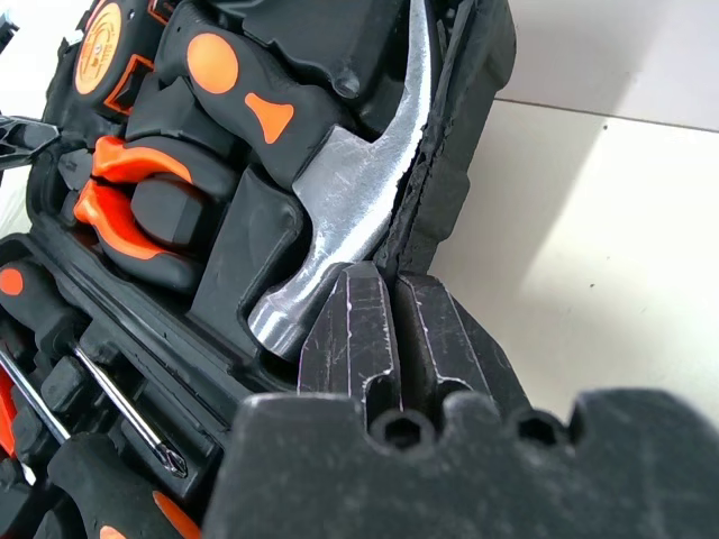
Q: Tell me which of the spot at x=34, y=341 and the hammer at x=338, y=215 is more distant from the lens.
A: the spot at x=34, y=341
Q: Determine the distance from the spot at x=433, y=349 to the spot at x=597, y=219. Roughly is fine.
A: about 0.08m
Q: What is the true 3D distance from the spot at x=440, y=148 to the hammer at x=338, y=215? Roughly is fine.
A: about 0.03m
